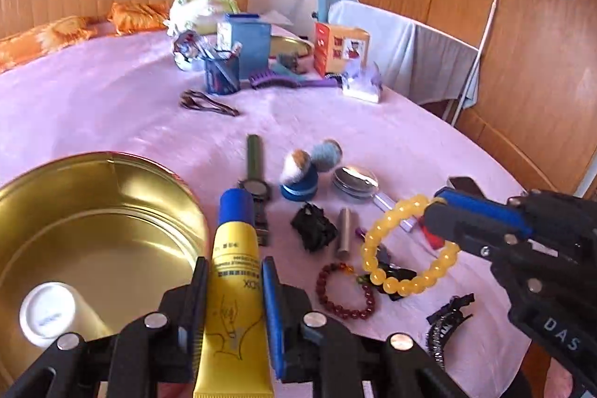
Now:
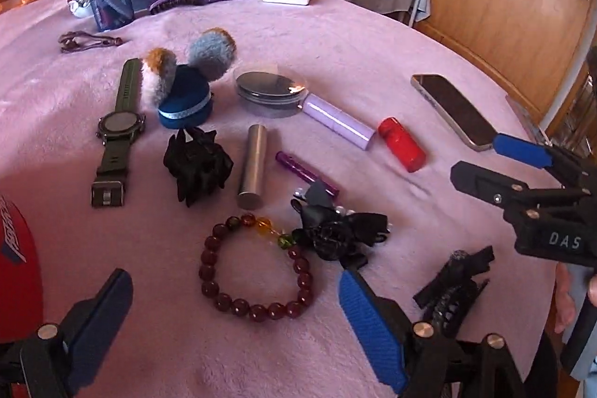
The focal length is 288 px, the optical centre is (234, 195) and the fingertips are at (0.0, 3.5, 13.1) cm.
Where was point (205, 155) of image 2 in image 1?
[322, 225]
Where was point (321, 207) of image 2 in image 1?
[383, 263]
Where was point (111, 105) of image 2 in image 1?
[244, 171]
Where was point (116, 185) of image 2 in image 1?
[265, 232]
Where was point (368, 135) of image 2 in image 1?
[411, 223]
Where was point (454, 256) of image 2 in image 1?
[451, 299]
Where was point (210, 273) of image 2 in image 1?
[322, 290]
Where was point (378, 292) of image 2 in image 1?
[407, 313]
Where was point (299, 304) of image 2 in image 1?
[367, 313]
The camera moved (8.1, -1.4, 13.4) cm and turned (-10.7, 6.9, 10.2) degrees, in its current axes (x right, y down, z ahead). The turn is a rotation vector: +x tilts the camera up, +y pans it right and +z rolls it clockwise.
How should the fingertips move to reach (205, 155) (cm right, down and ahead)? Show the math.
Match in image 1: (322, 225)
Lens distortion: small
Without the rotation = (322, 225) rotated by (10.7, -6.9, -10.2) degrees = (285, 159)
Shift in x = 285 - 205 = 80 px
Pixels from centre = 285 - 234 = 51 px
Depth = (focal length · move right - pixels from centre · move ahead) / shift = (288 · 8.1 - 51 · 13.4) / 80 = (2332.8 - 683.4) / 80 = 1649.4 / 80 = 20.6 cm
Right of the camera = (x - centre x) · depth / focal length = (205 - 234) · 20.6 / 288 = -2.1 cm
Down from the camera = (y - centre y) · depth / focal length = (155 - 195) · 20.6 / 288 = -2.9 cm
From the fingertips = (right, down, depth) - fingertips = (-2.1, -2.9, 20.6) - (0.0, 3.5, 13.1) = (-2.1, -6.4, 7.5) cm
Is that point where the fingertips would close? no
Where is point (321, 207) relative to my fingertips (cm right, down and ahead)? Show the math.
Match in image 1: (383, 263)
Lens distortion: too large to triangulate
Depth by eye ≈ 17.0 cm
Right of the camera ≈ 5.3 cm
Down from the camera ≈ 0.7 cm
From the fingertips = (right, down, depth) - fingertips = (5.3, 0.7, 17.0) - (0.0, 3.5, 13.1) = (5.3, -2.8, 3.9) cm
Is that point where the fingertips would close? no
